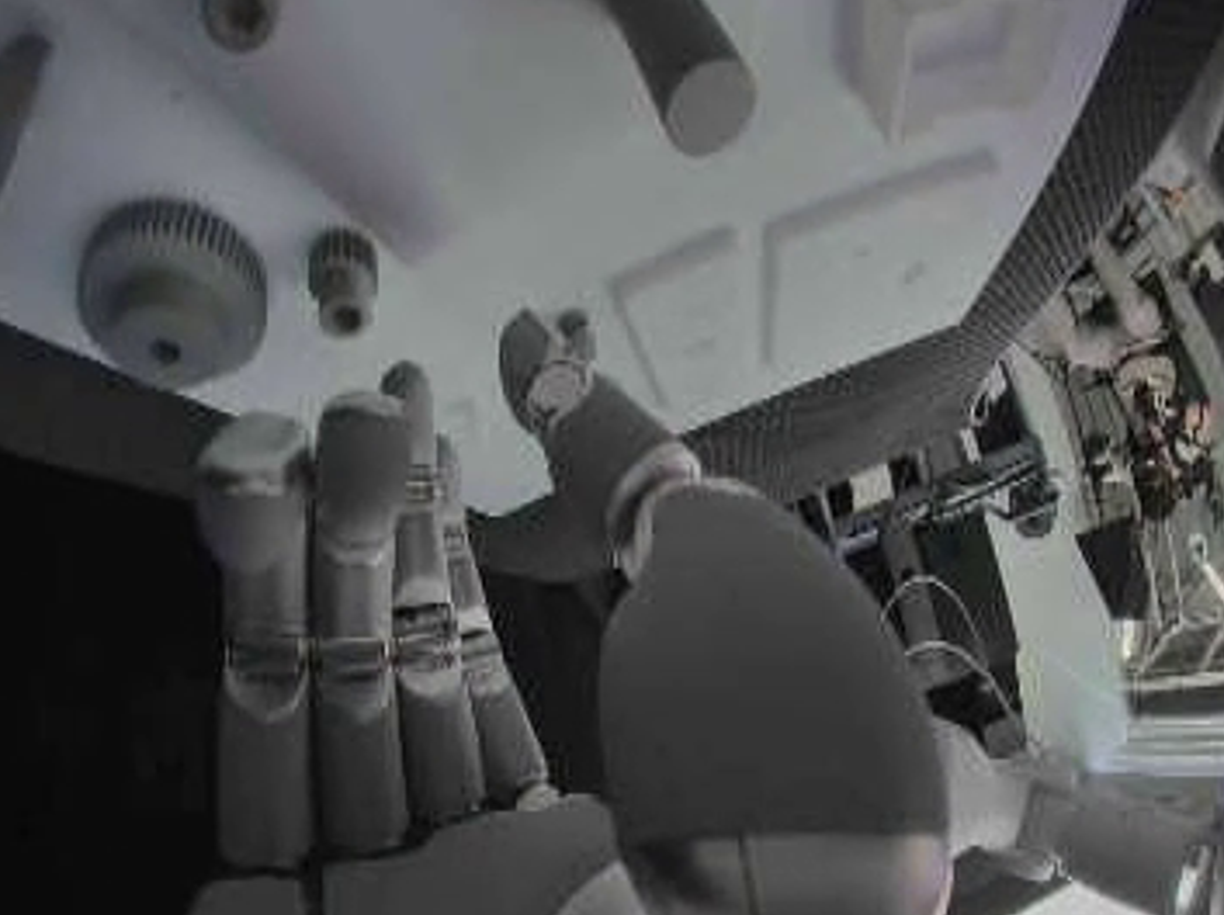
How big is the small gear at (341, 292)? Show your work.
Physical size ≈ 2.6 cm
Edges: (341, 230), (341, 337)
Apparent size = 337 - 230 = 107 px
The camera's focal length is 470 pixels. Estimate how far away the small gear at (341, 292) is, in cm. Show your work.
Depth = focal length * physical size / apparent size = 470 * 2.6 / 107 = 11.4 cm
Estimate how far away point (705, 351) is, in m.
0.222
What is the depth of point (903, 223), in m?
0.153
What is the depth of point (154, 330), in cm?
9.9
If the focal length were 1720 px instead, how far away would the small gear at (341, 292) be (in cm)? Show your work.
Depth = focal length * physical size / apparent size = 1720 * 2.6 / 107 = 41.8 cm
